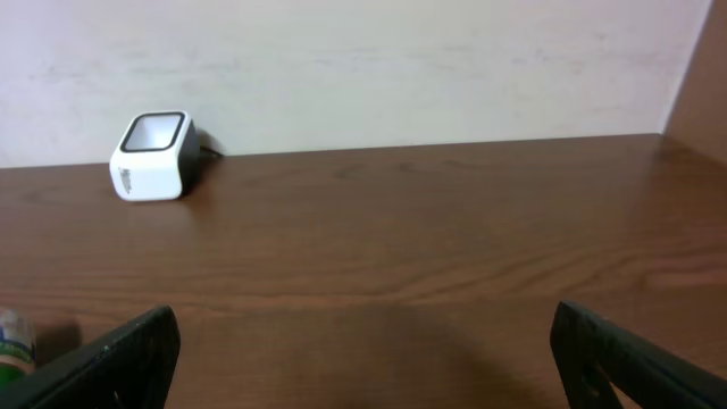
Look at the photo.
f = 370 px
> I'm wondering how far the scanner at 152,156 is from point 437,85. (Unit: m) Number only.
0.403
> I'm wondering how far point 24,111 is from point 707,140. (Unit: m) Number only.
1.003
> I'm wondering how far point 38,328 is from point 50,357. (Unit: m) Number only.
0.042
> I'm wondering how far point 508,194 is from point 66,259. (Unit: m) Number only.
0.503
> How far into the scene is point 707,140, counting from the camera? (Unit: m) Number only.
0.533
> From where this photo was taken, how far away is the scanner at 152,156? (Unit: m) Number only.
0.456
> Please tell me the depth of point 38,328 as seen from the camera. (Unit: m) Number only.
0.306
